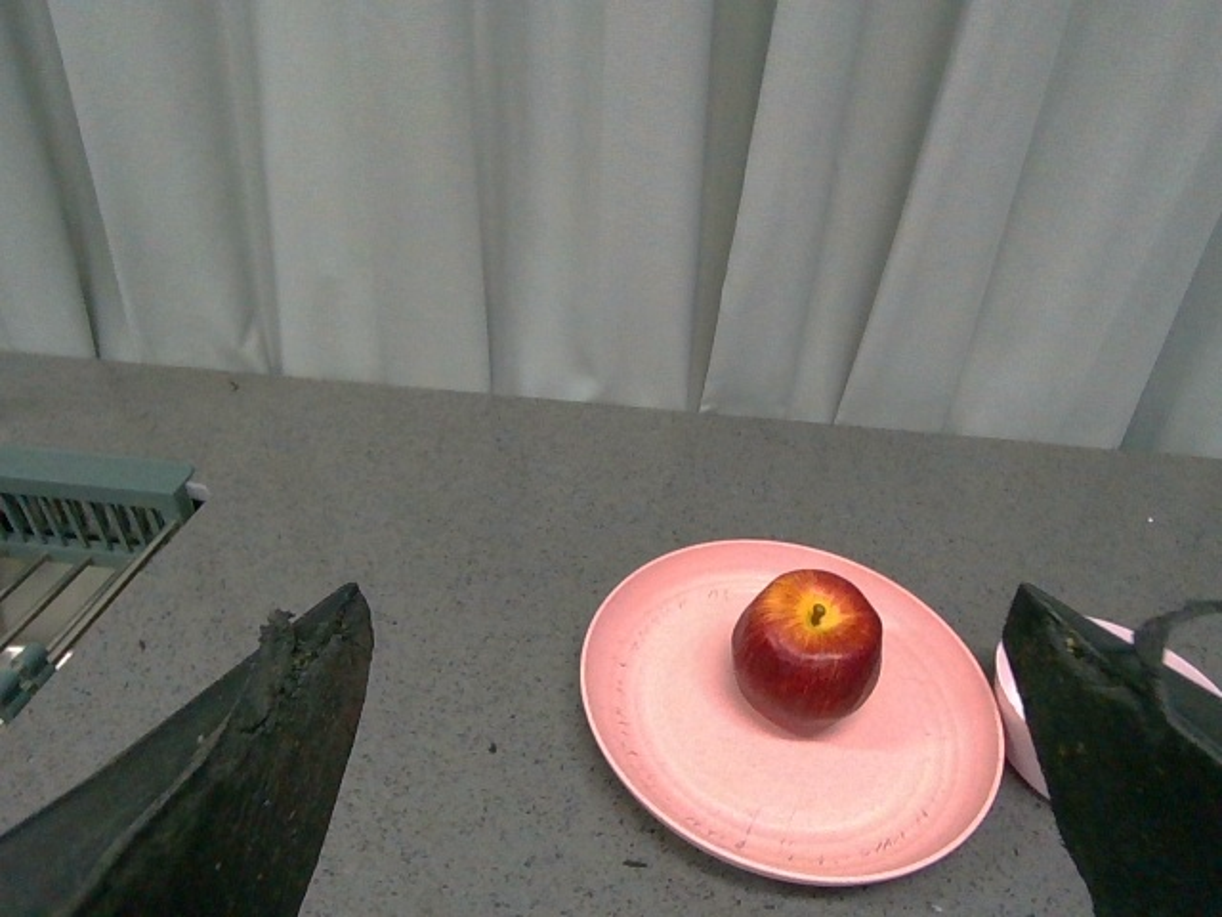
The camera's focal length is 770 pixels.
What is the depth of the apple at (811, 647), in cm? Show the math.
Real size ~ 8.2 cm
Opposite edges: (754, 705), (863, 596)
Size in the image = sqrt((863 - 754)**2 + (705 - 596)**2) = 154 px
Depth = focal length * real size / size in the image = 770 * 8.2 / 154 = 41.0 cm
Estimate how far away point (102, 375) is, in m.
0.744
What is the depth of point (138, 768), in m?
0.066
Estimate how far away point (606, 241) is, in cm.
65.4
